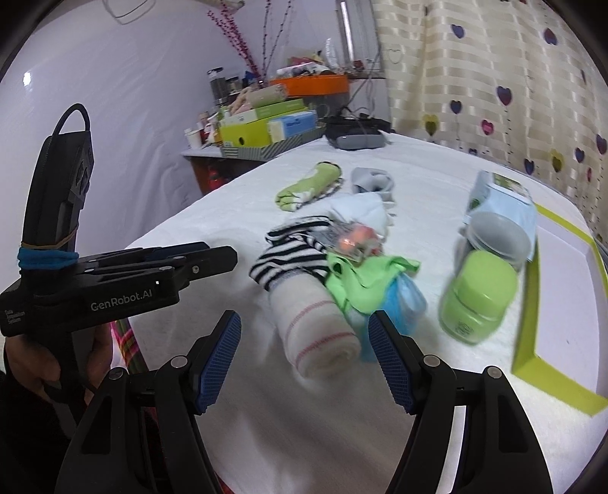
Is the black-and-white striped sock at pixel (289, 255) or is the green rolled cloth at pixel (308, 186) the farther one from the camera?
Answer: The green rolled cloth
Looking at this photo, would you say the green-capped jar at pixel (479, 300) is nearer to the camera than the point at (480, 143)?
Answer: Yes
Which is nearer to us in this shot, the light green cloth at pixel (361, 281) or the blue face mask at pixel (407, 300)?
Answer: The blue face mask
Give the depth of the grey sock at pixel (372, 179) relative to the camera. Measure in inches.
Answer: Roughly 10.3 inches
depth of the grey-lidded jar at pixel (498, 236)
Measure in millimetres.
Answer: Roughly 150 millimetres
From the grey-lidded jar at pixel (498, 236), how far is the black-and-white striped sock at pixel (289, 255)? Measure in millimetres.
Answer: Roughly 188 millimetres
